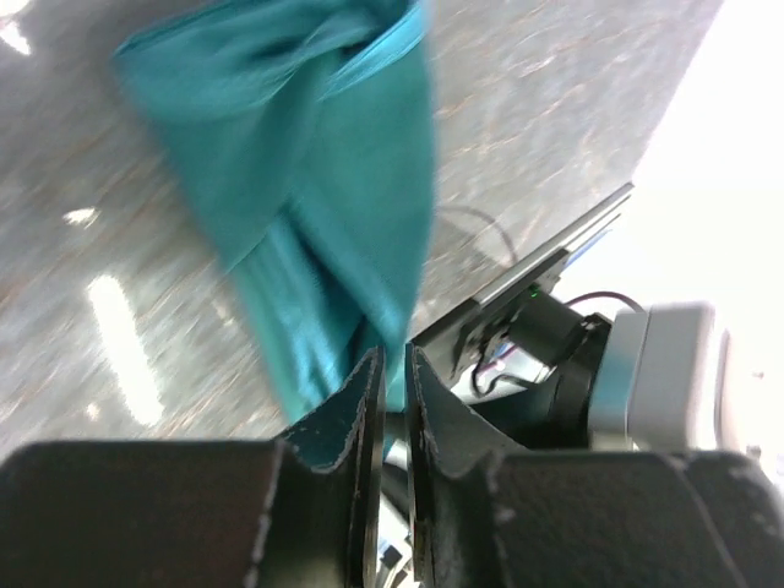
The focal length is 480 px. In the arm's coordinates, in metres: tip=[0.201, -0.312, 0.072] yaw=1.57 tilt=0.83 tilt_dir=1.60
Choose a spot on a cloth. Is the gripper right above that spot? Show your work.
Cloth: at (287, 107)
Going straight down, the gripper lands at: (284, 273)
Error right in the picture ≈ 0.016 m
Error up in the picture ≈ 0.056 m
Picture right, in the arm's axes = (cos(yaw), sin(yaw)) = (cos(1.57), sin(1.57)) = (0.001, 1.000)
Picture up, in the arm's axes = (-sin(yaw), cos(yaw)) = (-1.000, 0.001)
Move = error right × picture right + error up × picture up = 0.016 × (0.001, 1.000) + 0.056 × (-1.000, 0.001) = (-0.056, 0.016) m
Target = tip + move = (0.201, -0.312) + (-0.056, 0.016) = (0.145, -0.296) m
Distance to move = √((-0.056)² + 0.016²) = 0.058 m
Lined up (within 0.02 m)? 0.058 ≥ 0.02, so no
